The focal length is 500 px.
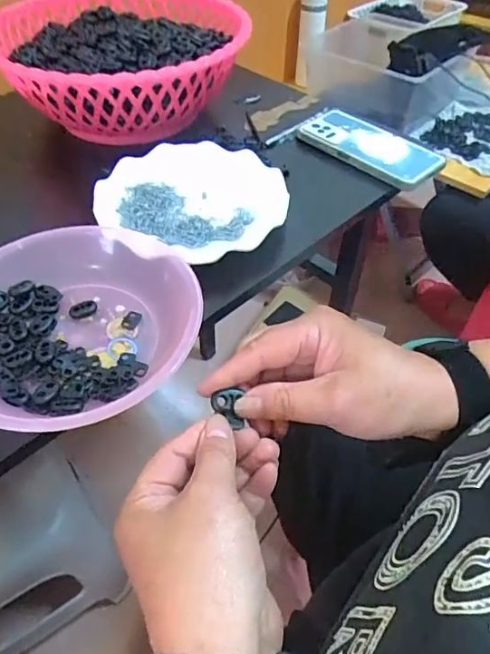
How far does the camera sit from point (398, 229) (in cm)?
135.2

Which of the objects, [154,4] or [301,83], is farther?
[301,83]

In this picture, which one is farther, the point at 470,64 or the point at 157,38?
the point at 470,64

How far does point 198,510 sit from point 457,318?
4.171 feet

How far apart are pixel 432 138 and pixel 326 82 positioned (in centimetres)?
25.1

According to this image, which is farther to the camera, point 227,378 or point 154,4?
point 154,4

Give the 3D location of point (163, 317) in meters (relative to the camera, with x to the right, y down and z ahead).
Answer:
(-0.065, -0.008, 0.401)

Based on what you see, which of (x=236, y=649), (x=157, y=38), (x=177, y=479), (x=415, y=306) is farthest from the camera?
(x=415, y=306)

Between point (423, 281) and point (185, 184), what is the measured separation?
1028 mm

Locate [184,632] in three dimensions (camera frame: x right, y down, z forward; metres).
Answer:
(-0.024, 0.121, 0.204)

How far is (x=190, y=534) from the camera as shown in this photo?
0.224m

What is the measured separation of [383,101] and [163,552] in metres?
1.099

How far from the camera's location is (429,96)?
1.081m

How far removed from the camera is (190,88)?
0.526 meters

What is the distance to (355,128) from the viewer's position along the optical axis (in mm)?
595

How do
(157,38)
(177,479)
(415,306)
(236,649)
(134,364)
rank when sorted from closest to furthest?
(236,649) < (177,479) < (134,364) < (157,38) < (415,306)

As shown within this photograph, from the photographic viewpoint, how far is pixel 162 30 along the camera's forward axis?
54.8 centimetres

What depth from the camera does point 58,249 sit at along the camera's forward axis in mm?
422

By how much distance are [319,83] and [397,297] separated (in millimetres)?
607

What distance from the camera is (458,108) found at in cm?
110.0

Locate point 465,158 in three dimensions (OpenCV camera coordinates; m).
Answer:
(0.443, -0.338, 1.005)

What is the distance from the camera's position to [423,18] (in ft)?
4.547

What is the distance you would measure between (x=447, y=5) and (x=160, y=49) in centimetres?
117.1
